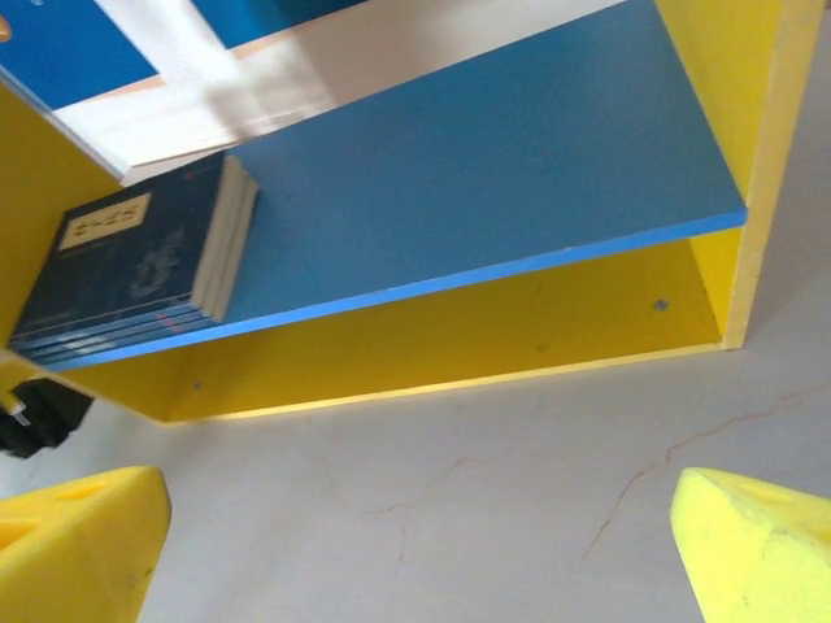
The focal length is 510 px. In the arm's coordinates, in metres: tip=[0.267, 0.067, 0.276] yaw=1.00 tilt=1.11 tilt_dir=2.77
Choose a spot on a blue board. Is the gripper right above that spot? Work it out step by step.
Blue board: at (481, 169)
Where the gripper would land: (589, 608)
Error right in the image ≈ -0.006 m
Error up in the image ≈ 0.217 m
Image right, in the arm's axes = (cos(yaw), sin(yaw)) = (cos(1.00), sin(1.00)) = (0.540, 0.841)
Image up, in the arm's axes = (-sin(yaw), cos(yaw)) = (-0.841, 0.540)
Move = error right × image right + error up × image up = -0.006 × (0.540, 0.841) + 0.217 × (-0.841, 0.540) = (-0.186, 0.112) m
Goal = tip + move = (0.267, 0.067) + (-0.186, 0.112) = (0.081, 0.179) m
Length of the move = √((-0.186)² + 0.112²) = 0.217 m
Lined up (within 0.02 m)? 0.217 ≥ 0.02, so no
